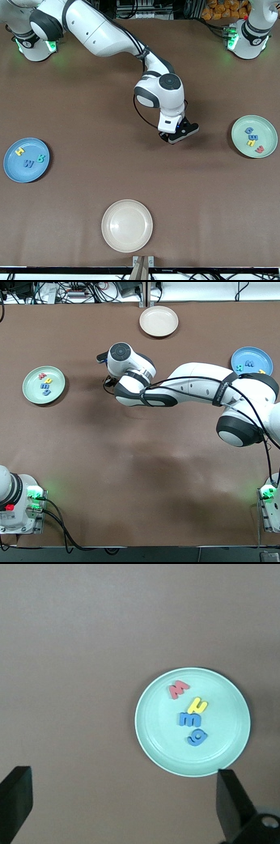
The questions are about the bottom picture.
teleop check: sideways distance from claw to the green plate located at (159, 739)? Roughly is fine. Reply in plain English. 4 cm right or so.
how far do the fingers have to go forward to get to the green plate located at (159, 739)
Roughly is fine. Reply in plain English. 41 cm forward.
